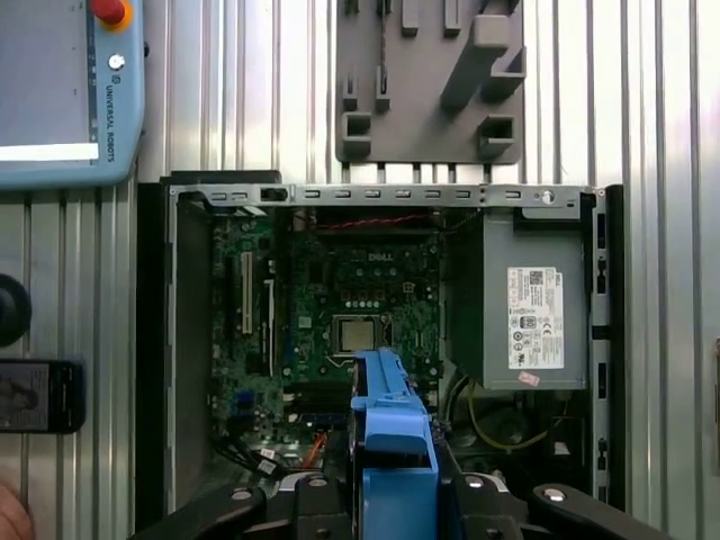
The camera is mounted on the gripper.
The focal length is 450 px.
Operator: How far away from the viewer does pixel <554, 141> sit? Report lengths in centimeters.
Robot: Estimated at 50 cm.
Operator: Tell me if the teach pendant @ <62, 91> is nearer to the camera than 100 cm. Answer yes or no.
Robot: yes
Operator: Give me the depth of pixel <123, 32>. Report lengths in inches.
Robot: About 18 in.
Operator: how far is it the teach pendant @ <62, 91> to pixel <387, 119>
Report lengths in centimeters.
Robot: Best guess: 35 cm.
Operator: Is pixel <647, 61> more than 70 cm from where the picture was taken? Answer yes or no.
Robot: no
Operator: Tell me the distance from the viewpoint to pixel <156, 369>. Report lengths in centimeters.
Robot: Somewhere near 32 cm.
